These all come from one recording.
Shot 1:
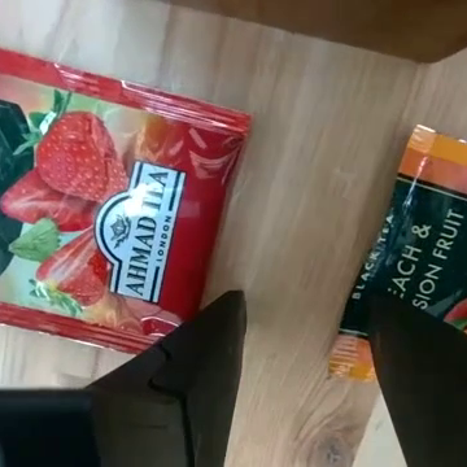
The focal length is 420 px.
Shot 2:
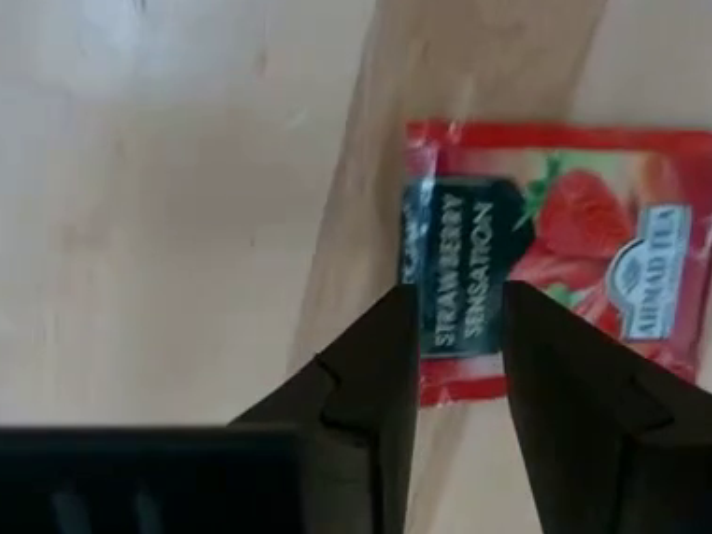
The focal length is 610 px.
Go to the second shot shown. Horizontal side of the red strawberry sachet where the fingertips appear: left
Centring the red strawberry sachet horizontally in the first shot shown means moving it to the right.
